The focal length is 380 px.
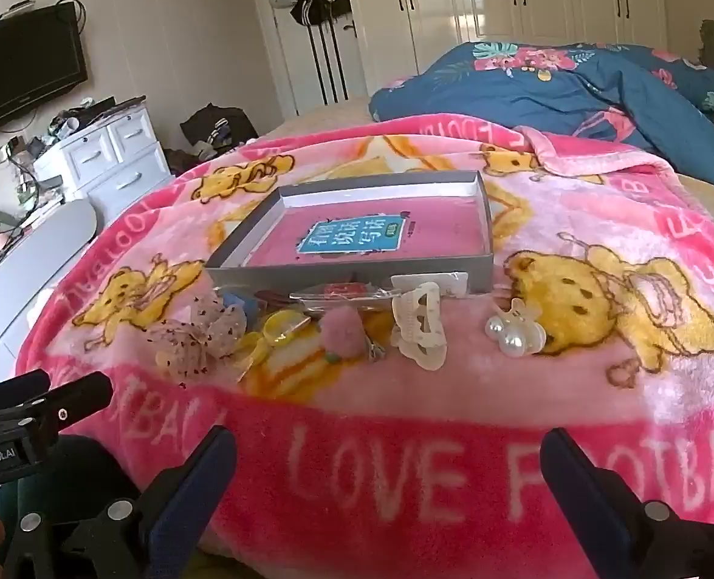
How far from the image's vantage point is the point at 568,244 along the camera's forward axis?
35.7 cm

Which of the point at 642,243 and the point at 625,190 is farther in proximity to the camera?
the point at 625,190

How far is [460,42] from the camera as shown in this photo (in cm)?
218.3

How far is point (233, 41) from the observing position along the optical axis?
248.4 cm

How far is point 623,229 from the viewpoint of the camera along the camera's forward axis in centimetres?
36.3

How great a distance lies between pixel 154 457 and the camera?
0.245 metres

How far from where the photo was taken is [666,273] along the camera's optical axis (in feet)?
0.943

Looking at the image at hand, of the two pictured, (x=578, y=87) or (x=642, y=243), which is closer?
(x=642, y=243)

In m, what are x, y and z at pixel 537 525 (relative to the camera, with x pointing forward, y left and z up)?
(0.161, -0.100, -0.132)

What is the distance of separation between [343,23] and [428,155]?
3.010 m

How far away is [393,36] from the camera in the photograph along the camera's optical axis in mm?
2273

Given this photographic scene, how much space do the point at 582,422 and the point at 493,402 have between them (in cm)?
6.3

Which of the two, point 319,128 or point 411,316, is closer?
point 411,316

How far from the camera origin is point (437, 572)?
16.5cm

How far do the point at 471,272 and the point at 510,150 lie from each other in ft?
1.366

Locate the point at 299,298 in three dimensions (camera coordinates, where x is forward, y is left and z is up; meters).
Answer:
(0.304, 0.047, -0.007)

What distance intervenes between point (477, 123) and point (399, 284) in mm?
461
